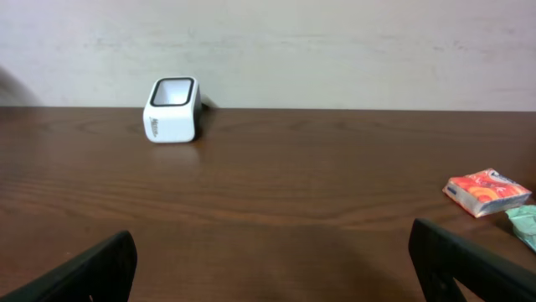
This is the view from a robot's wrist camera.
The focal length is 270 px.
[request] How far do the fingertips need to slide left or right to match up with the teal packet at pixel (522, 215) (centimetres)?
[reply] That's 26.4 centimetres to the right.
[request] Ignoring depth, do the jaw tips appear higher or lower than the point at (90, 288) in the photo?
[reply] The jaw tips are higher in the photo.
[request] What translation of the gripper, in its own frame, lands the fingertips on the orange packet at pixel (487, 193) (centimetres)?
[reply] Go 25.8 centimetres to the right, 10.6 centimetres down and 19.6 centimetres forward.
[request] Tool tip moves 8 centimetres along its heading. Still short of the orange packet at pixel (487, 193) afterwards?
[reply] yes
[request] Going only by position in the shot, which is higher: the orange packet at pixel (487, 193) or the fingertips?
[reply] The orange packet at pixel (487, 193) is higher in the shot.
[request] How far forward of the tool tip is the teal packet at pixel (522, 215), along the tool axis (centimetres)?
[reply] Looks like 15.6 centimetres.
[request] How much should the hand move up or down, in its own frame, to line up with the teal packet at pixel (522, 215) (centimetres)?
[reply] The gripper's vertical error to the teal packet at pixel (522, 215), expressed in its own frame, is 10.6 centimetres down.
